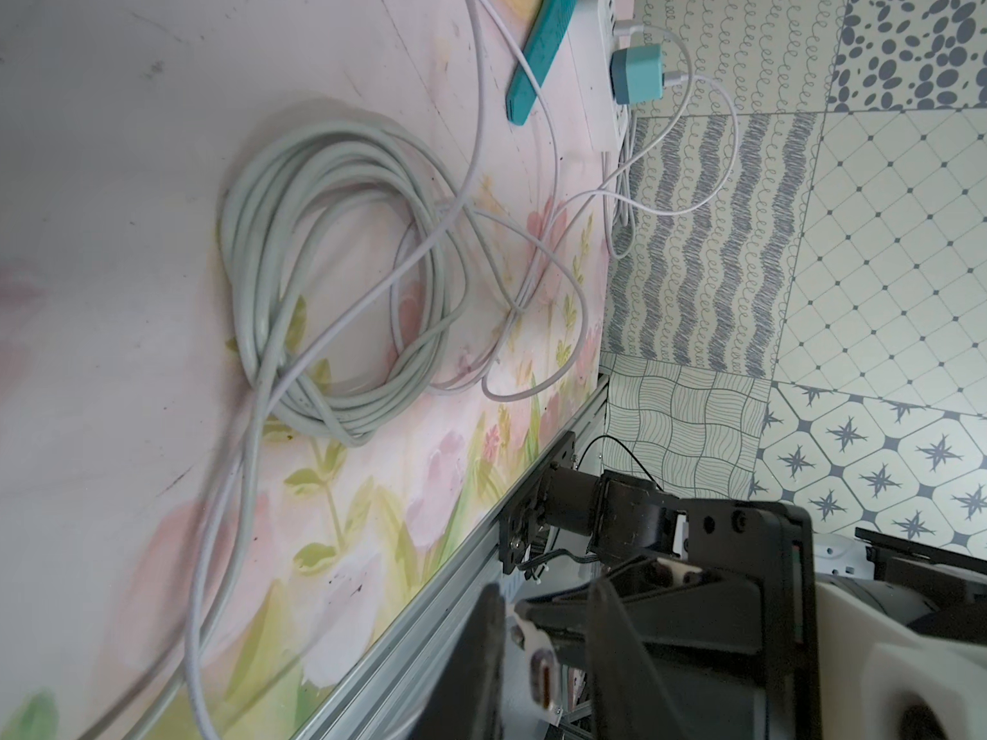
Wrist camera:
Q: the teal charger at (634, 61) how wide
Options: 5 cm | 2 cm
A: 5 cm
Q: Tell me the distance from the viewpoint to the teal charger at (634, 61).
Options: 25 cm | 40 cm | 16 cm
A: 40 cm
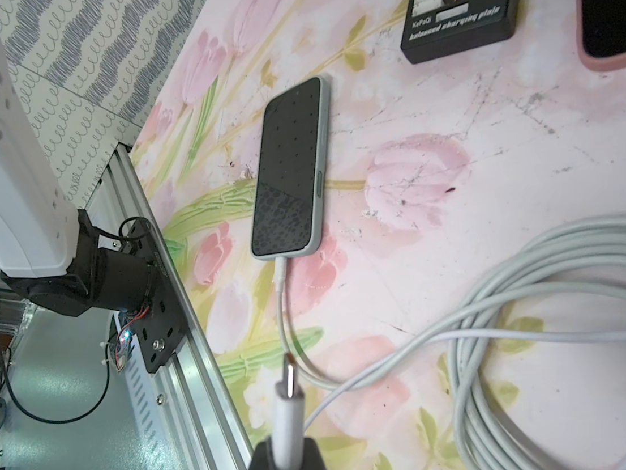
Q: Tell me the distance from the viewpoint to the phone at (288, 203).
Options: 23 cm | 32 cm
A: 32 cm
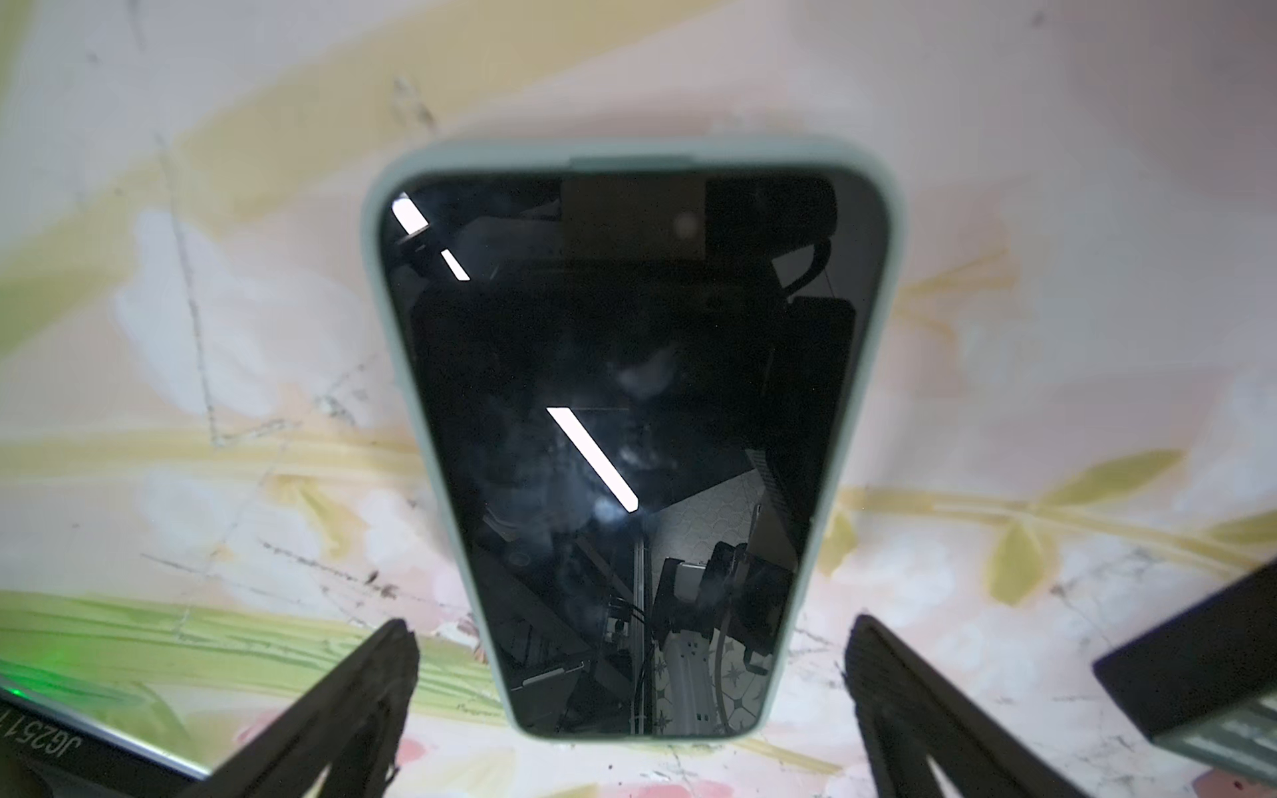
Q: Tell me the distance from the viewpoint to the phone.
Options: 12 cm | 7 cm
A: 7 cm
